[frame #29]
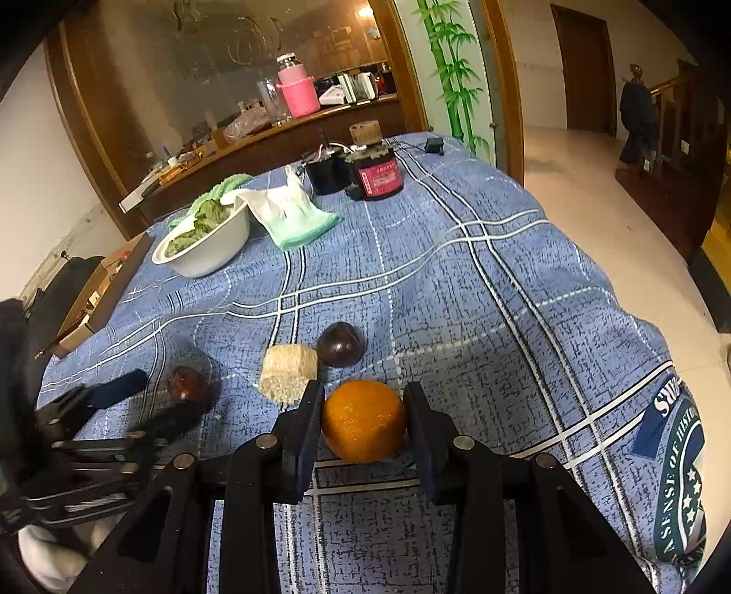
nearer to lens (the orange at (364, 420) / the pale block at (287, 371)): orange
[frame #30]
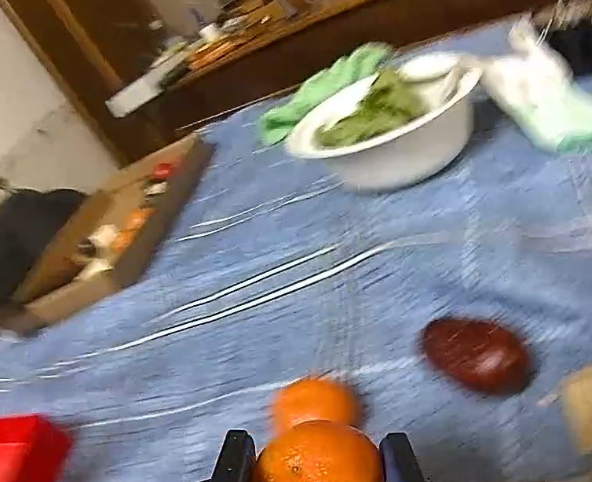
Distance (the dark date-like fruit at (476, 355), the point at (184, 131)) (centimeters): 109.9
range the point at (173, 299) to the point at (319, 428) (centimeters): 28.5
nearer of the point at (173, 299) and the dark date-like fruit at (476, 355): dark date-like fruit at (476, 355)
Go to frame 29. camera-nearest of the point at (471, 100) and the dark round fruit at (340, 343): dark round fruit at (340, 343)
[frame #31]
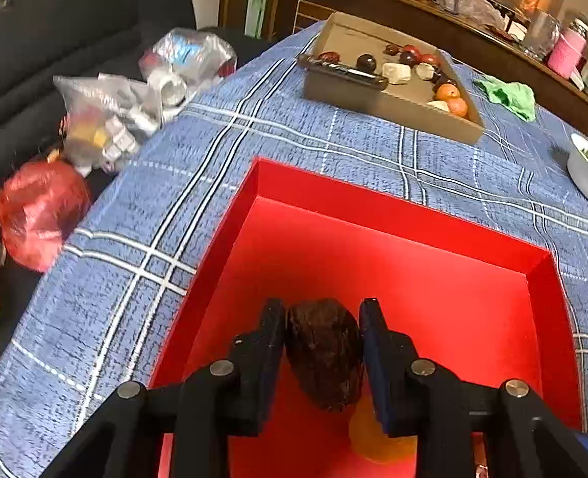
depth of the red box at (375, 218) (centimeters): 20.5
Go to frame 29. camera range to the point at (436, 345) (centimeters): 15.0
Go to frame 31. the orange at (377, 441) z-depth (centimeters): 10.9
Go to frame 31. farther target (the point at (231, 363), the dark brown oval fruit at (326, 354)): dark brown oval fruit at (326, 354)
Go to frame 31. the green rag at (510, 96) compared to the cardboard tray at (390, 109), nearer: cardboard tray
